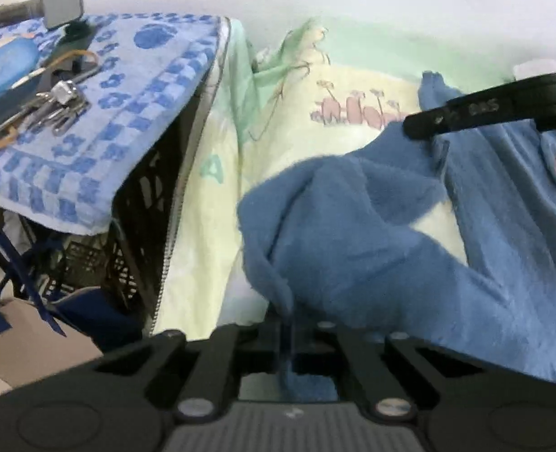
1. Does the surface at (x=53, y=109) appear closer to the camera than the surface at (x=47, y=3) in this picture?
Yes
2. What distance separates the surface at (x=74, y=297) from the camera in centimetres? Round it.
About 58 centimeters
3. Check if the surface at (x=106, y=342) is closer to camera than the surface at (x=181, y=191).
No
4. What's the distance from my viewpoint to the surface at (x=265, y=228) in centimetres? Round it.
About 17 centimeters
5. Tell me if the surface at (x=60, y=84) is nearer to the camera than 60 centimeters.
Yes
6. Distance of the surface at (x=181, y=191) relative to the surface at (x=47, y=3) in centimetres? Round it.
About 36 centimeters
